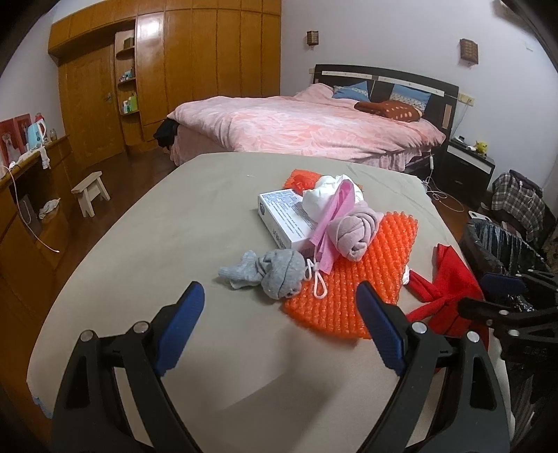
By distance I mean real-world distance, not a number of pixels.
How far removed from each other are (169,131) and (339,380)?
1.795 metres

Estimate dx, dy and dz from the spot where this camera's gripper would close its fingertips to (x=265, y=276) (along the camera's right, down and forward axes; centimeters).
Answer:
(-1.2, 0.6, 5.0)

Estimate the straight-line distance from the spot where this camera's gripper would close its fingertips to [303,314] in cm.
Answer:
5.4

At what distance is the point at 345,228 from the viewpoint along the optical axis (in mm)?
183

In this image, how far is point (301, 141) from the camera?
667 mm

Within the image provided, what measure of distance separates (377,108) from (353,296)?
1701mm

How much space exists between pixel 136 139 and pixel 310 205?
325.3 centimetres

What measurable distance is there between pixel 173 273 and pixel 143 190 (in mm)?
1694

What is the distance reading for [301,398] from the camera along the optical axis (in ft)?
0.396

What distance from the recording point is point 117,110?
2.129 metres

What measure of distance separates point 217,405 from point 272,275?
0.117 meters

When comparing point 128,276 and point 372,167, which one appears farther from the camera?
point 372,167

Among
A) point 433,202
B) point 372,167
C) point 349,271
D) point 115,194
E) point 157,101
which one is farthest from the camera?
point 157,101

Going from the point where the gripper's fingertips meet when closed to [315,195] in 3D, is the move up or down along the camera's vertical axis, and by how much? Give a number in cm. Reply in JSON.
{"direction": "up", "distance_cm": 7.0}

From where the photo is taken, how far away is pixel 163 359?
0.192 feet

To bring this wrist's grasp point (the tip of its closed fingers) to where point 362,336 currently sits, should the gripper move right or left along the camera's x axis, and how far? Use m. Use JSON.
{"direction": "right", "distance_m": 0.060}

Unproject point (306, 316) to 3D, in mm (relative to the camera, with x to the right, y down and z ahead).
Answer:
(21, 72, 164)

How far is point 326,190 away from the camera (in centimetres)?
21.8

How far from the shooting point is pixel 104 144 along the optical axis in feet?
7.449

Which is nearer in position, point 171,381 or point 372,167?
point 171,381

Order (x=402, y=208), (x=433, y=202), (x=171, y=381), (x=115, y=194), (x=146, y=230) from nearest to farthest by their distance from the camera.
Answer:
(x=171, y=381) → (x=146, y=230) → (x=402, y=208) → (x=433, y=202) → (x=115, y=194)

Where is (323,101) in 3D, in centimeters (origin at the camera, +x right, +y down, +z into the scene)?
(43.6, -127.4, 185.5)

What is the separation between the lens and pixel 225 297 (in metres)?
0.195

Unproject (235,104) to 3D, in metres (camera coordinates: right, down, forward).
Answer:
(-0.319, -0.878, 1.313)

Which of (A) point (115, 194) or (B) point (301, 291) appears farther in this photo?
(A) point (115, 194)

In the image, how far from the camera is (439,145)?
1387mm

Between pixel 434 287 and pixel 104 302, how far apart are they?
1.220ft
